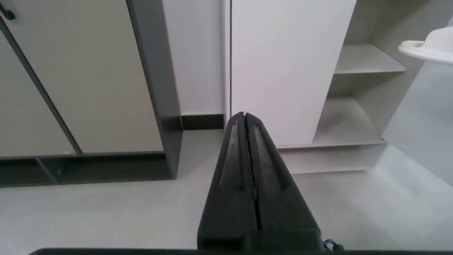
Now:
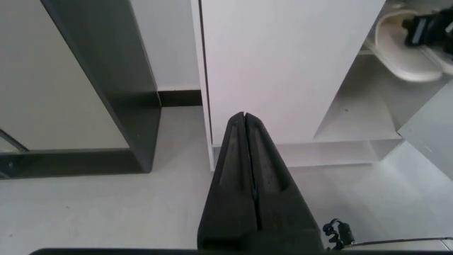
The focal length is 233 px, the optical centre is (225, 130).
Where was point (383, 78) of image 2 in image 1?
[364, 99]
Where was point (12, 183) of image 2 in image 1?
[57, 188]
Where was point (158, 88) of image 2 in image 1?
[181, 113]
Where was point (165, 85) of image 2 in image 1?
[188, 110]
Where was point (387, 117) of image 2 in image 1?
[371, 127]
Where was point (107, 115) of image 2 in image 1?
[152, 119]
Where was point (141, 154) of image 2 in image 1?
[171, 159]
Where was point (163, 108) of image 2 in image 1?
[184, 131]
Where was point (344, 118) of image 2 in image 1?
[336, 129]
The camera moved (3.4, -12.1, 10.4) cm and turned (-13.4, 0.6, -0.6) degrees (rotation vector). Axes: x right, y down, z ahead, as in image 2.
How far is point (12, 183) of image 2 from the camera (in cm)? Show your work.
Same point in image 1: (57, 188)
Lens distortion: small
Corrected for the turn = (57, 188) rotated by (13.4, -0.6, 0.6) degrees = (58, 131)
Shift in y = 131 - 183 = -52 px
Pixels from centre = 131 - 130 = 1 px
Depth = (focal length * move down - pixels from centre * move ahead) / shift = (233 * (-12.1) - 1 * 10.4) / (-52) = (-2819.3 - 10.4) / (-52) = -2829.7 / (-52) = 54.4 cm
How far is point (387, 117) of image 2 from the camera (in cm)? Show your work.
Same point in image 1: (371, 127)
Lens distortion: small
Corrected for the turn = (371, 127) rotated by (13.4, -0.6, 0.6) degrees = (372, 73)
Shift in y = 73 - 117 = -44 px
Pixels from centre = 73 - 130 = -57 px
Depth = (focal length * move down - pixels from centre * move ahead) / shift = (233 * (-12.1) - (-57) * 10.4) / (-44) = (-2819.3 - (-592.8)) / (-44) = -2226.5 / (-44) = 50.6 cm
